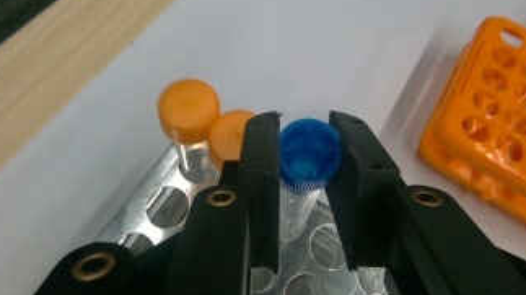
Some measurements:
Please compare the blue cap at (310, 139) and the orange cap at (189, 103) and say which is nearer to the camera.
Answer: the blue cap
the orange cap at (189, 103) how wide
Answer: 1.9 centimetres
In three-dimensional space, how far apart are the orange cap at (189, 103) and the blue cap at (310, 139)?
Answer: 4.5 centimetres
